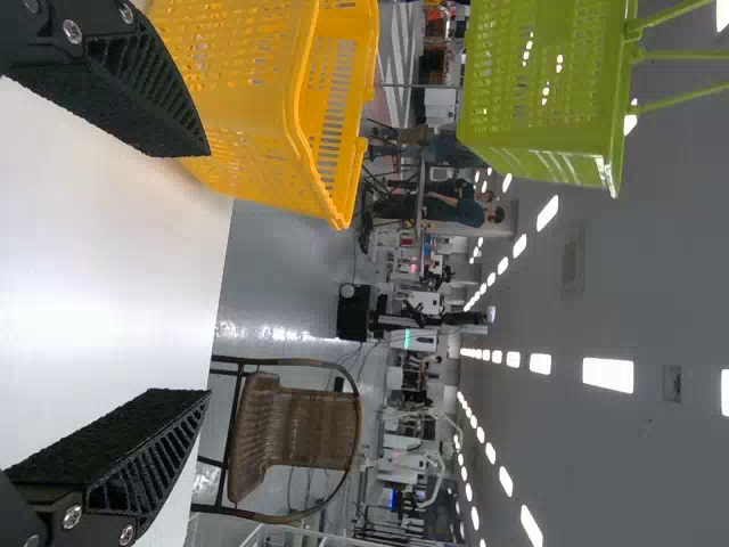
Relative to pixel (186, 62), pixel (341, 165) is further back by 19 centimeters.
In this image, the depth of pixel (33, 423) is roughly 38 centimeters.
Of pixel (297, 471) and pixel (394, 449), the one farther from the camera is pixel (394, 449).
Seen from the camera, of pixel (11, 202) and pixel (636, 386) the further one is pixel (636, 386).
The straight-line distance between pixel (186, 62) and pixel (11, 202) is 19 centimeters.
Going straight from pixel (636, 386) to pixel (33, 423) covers 421 centimeters.
